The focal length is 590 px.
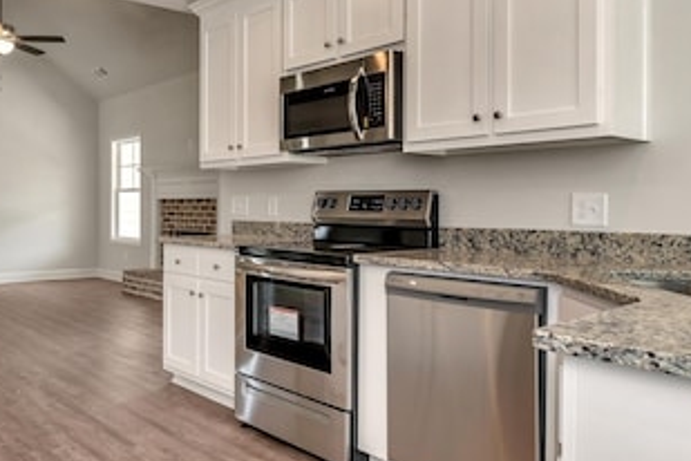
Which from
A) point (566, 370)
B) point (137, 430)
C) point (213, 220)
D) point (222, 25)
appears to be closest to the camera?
point (566, 370)

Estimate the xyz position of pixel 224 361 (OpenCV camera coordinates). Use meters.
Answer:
(-0.69, 0.72, 3.25)

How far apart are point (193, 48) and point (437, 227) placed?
4.76m

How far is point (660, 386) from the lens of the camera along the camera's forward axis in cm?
94

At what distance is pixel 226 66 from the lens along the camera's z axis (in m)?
3.59

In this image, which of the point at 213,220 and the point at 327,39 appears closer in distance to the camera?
the point at 327,39

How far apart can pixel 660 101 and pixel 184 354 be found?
8.62 feet

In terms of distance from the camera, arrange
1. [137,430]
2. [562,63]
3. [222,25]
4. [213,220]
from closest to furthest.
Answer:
[562,63]
[137,430]
[222,25]
[213,220]

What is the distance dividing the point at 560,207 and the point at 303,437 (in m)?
1.50

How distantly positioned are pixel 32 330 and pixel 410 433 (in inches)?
150

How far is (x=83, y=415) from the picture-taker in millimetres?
2992

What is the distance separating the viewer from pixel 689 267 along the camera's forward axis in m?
2.40

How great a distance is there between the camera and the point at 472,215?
2.95 m

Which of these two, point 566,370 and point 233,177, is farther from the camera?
point 233,177

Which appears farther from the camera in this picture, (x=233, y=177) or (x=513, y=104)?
(x=233, y=177)

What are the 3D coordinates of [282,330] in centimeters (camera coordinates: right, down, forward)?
(-33, 48, 288)

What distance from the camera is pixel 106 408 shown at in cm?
312

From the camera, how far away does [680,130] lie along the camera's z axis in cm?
248

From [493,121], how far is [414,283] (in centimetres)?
72

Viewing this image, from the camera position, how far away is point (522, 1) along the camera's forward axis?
246 centimetres

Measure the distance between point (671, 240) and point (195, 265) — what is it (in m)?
2.21

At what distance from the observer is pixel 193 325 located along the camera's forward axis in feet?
11.1

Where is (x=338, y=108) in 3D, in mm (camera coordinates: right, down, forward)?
(-64, -612, 2998)
